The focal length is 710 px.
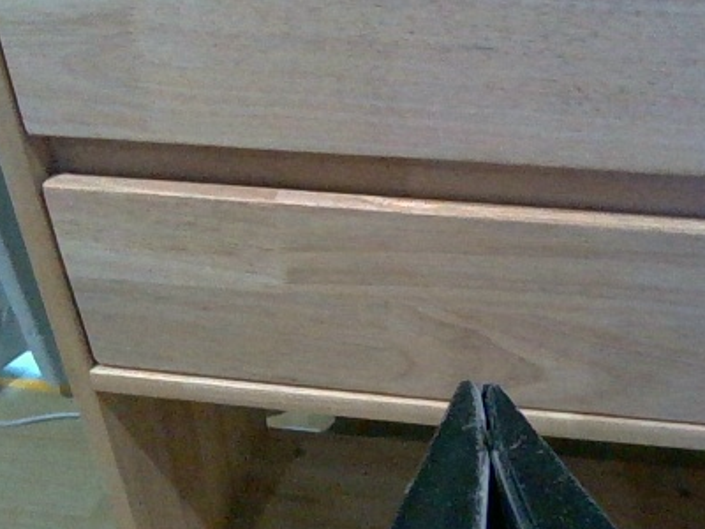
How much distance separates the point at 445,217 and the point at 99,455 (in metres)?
0.317

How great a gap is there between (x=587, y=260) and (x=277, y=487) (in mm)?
556

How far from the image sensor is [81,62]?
0.356m

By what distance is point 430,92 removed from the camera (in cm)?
32.9

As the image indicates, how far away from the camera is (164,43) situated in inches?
13.46

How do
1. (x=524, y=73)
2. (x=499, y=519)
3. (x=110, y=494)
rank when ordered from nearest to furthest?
(x=499, y=519)
(x=524, y=73)
(x=110, y=494)

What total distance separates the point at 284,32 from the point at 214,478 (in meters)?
0.517

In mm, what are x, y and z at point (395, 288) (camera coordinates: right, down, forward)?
(25, 13, 391)

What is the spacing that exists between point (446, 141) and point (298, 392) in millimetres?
191

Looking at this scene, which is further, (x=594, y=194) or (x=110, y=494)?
(x=110, y=494)

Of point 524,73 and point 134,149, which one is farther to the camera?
point 134,149

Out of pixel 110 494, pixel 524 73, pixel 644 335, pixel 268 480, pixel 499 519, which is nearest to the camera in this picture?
pixel 499 519

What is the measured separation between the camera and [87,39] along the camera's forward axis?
1.145ft

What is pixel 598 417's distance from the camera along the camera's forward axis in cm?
41.7

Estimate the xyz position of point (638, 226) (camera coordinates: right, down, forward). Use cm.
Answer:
(14.5, -1.9, 34.5)

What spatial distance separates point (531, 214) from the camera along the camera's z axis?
358 mm

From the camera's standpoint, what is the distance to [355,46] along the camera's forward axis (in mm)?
324

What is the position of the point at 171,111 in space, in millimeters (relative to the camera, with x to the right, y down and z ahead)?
(-90, -77, 362)

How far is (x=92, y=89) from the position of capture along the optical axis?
36.3cm

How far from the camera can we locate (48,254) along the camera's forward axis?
1.401 ft

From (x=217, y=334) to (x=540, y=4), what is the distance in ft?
0.863

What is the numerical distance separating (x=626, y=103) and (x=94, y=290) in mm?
317

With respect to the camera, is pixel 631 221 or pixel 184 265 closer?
pixel 631 221
